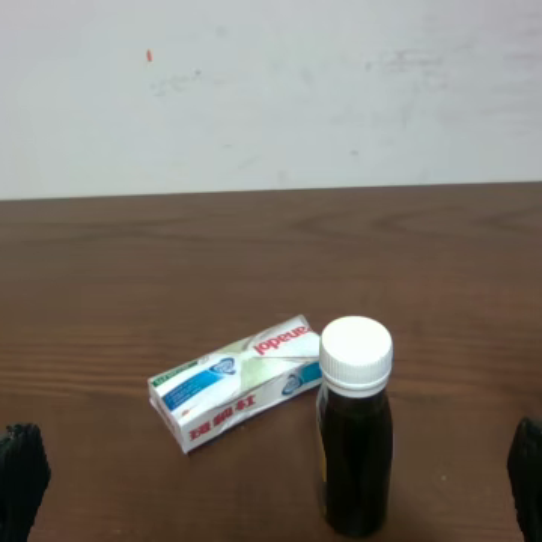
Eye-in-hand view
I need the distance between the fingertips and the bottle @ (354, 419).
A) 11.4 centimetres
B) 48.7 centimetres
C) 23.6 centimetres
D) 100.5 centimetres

A

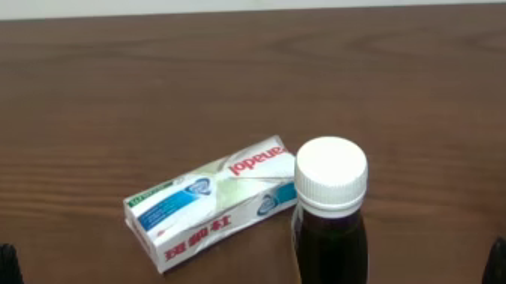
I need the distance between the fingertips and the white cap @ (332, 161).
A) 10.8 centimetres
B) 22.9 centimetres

A

